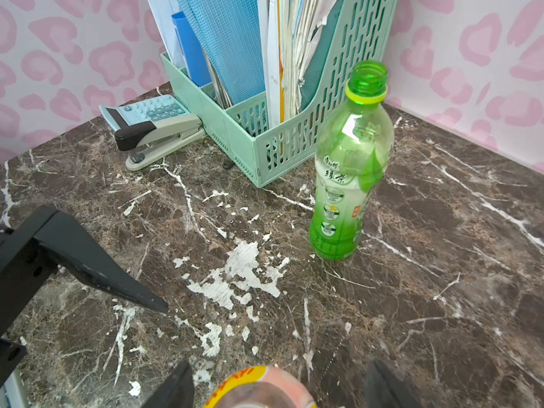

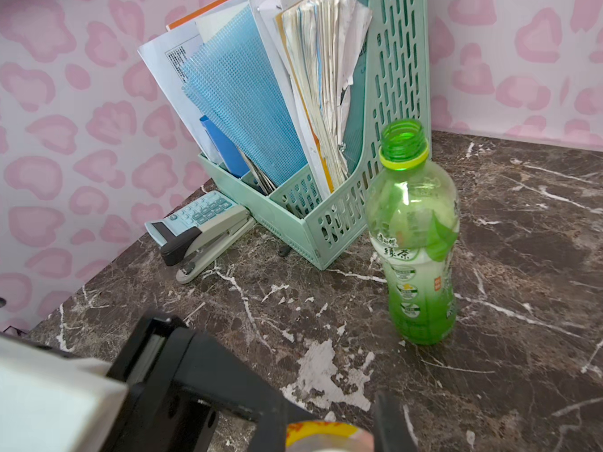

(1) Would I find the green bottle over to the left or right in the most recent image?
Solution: Right
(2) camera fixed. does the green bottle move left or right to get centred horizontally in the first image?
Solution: Left
